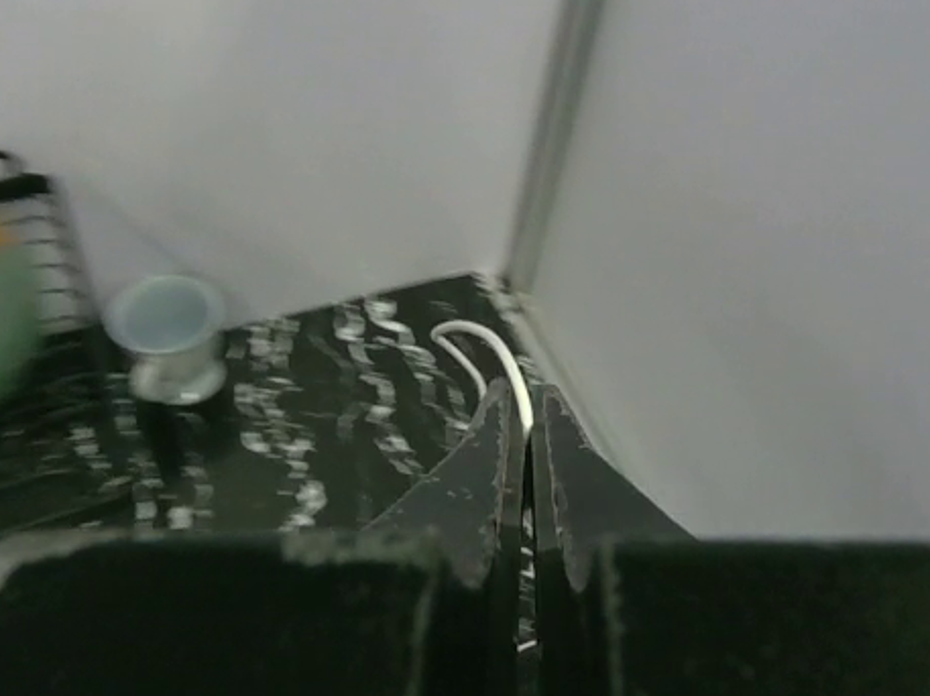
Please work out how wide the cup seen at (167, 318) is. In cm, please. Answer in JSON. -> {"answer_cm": 8.5}
